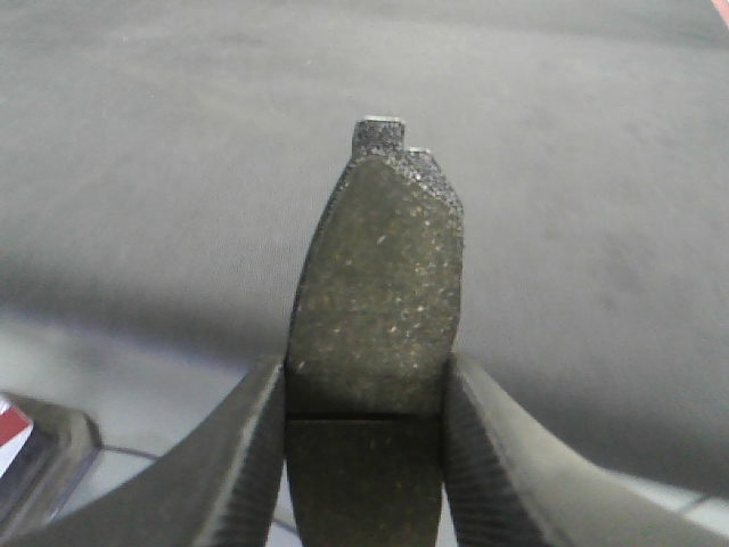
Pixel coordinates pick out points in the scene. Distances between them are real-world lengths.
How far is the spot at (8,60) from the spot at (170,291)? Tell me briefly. Just about 538 millimeters.
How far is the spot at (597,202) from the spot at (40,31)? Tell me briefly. Just about 814 millimeters.
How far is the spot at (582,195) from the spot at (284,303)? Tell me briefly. Just about 309 millimeters.
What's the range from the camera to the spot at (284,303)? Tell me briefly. Roughly 431 millimeters from the viewpoint.
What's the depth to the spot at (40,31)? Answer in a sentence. It's 839 millimeters away.
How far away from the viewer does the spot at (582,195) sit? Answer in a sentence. I'd estimate 545 millimeters.
